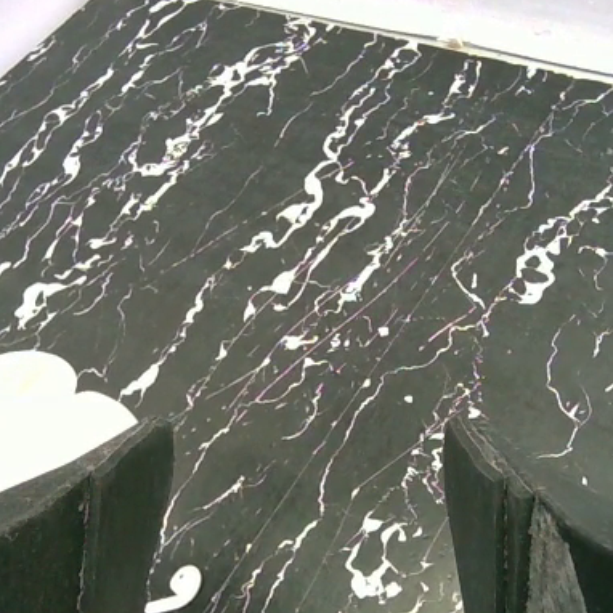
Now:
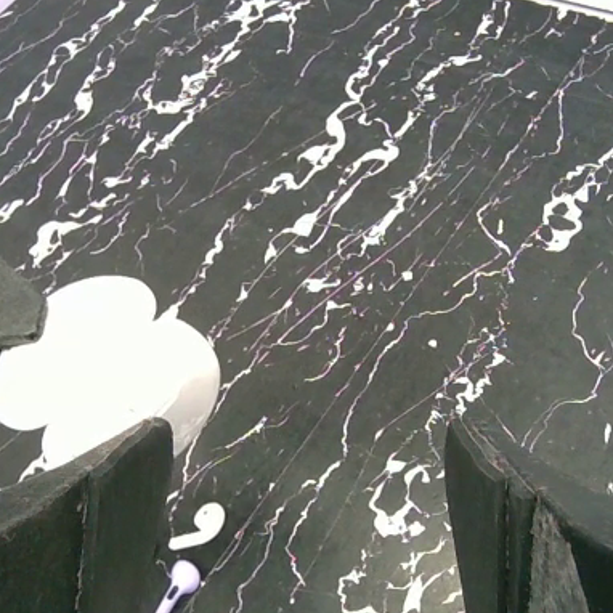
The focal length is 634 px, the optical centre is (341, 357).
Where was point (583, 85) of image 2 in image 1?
[553, 140]
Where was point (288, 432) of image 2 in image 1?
[265, 491]
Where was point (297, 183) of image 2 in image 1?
[276, 241]
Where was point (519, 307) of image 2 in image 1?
[493, 360]
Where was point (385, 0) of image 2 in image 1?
[362, 63]
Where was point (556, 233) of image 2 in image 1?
[529, 286]
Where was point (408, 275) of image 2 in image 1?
[384, 330]
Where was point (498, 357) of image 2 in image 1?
[473, 411]
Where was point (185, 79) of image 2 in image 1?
[169, 142]
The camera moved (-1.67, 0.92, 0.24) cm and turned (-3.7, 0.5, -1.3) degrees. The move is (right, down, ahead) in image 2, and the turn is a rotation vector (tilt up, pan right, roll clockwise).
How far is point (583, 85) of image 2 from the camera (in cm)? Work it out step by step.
Same point in image 1: (553, 140)
Lens distortion: small
Without the rotation = (553, 140) rotated by (3.7, -0.5, 1.3) degrees = (557, 99)
Shift in x = 557 - 583 = -26 px
Pixels from centre = 557 - 341 = 216 px
Depth = (focal length * move right - pixels from centre * move ahead) / shift = (634 * (-1.67) - 216 * 0.24) / (-26) = (-1058.78 - 51.84) / (-26) = -1110.62 / (-26) = 42.7 cm
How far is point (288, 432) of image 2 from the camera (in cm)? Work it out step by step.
Same point in image 1: (265, 491)
Lens distortion: small
Without the rotation = (265, 491) rotated by (3.7, -0.5, 1.3) degrees = (258, 447)
Shift in x = 258 - 288 = -30 px
Pixels from centre = 258 - 341 = -83 px
Depth = (focal length * move right - pixels from centre * move ahead) / shift = (634 * (-1.67) - (-83) * 0.24) / (-30) = (-1058.78 - (-19.92)) / (-30) = -1038.86 / (-30) = 34.6 cm
